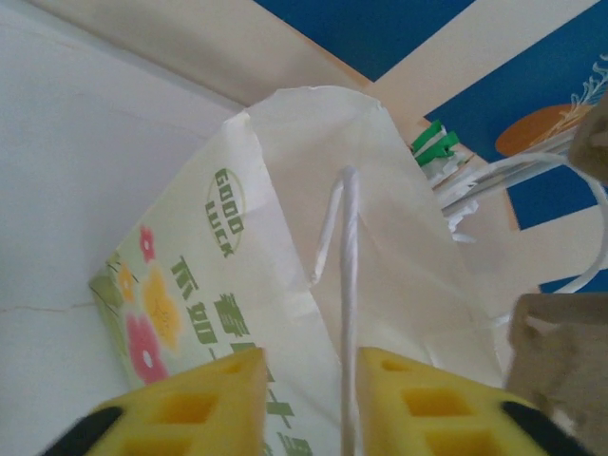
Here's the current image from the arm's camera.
> What's the camera's distance to the surface at (182, 327) (centimeters)?
Approximately 20.0 cm.
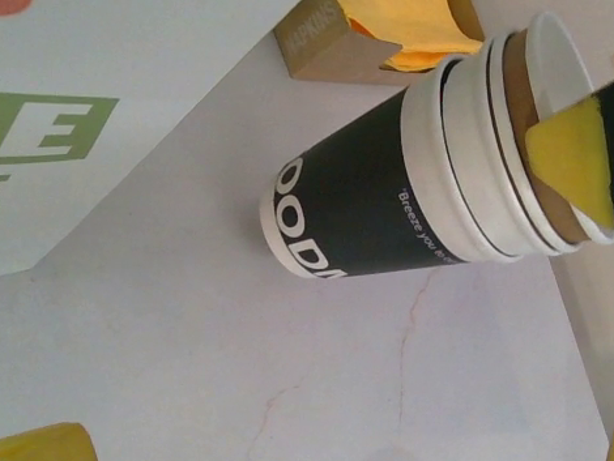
> What's the camera's distance to the surface at (93, 417) (centimeters)?
Approximately 21.0 cm.
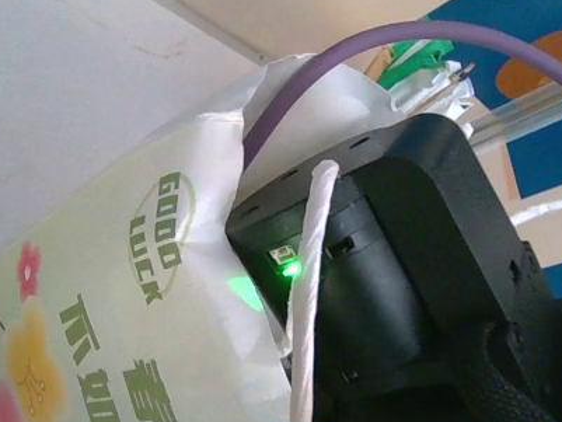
> What's the camera's distance to the surface at (415, 288) (centimeters)?
Approximately 13.9 cm.
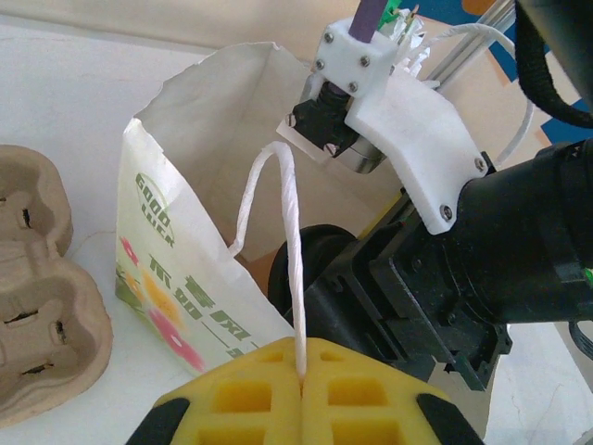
> What's the camera's distance to the surface at (153, 81) (centimeters)?
Approximately 50.1 cm.
